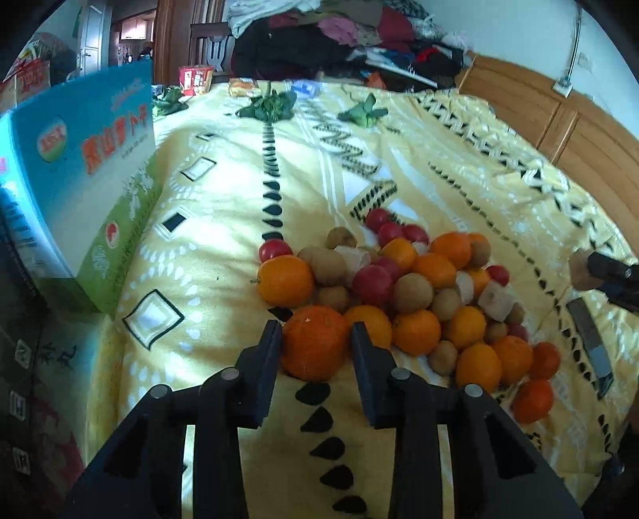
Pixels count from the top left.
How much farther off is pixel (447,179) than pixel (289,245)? Approx. 17 centimetres
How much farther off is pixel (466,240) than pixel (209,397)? Approx. 13 centimetres
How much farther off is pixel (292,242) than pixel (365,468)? Approx. 11 centimetres
